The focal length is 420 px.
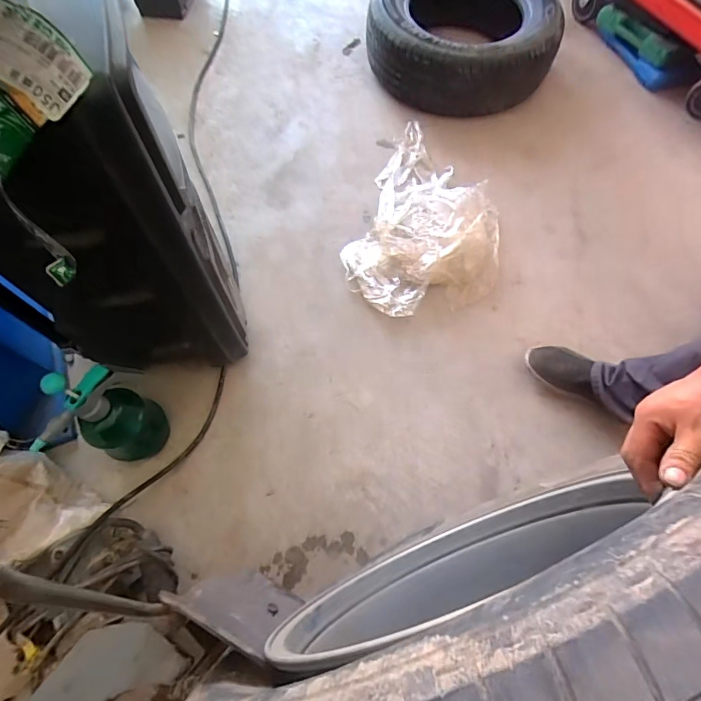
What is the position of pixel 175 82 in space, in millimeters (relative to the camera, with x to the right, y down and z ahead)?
(-600, -919, 1434)

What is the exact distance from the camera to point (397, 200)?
3.578ft

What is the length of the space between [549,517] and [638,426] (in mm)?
303

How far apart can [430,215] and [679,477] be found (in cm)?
84.9

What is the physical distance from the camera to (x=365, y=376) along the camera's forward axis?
3.092 feet

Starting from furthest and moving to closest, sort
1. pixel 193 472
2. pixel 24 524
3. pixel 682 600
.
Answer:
pixel 193 472, pixel 24 524, pixel 682 600

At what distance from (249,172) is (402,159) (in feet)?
1.448

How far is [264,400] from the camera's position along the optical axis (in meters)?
0.922

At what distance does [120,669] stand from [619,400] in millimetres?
890

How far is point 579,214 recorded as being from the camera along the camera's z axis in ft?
3.714

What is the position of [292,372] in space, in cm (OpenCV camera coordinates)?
(-13.1, 5.0, 95.0)

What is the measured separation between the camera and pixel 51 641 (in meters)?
0.665

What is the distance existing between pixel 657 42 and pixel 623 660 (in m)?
1.734

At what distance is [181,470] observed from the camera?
854mm

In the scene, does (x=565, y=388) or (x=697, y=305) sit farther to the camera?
(x=697, y=305)

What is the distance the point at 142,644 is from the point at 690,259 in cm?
140.1

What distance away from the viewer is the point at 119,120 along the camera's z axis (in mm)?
412

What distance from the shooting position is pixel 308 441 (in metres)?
0.891

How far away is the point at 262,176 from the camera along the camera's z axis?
1.205 metres

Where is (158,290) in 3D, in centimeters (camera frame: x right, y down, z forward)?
(-29.8, -9.4, 65.0)

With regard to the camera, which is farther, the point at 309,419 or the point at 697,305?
the point at 697,305

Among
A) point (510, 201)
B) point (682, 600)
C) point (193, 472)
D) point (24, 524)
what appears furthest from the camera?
point (510, 201)

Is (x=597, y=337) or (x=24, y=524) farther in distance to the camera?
(x=597, y=337)
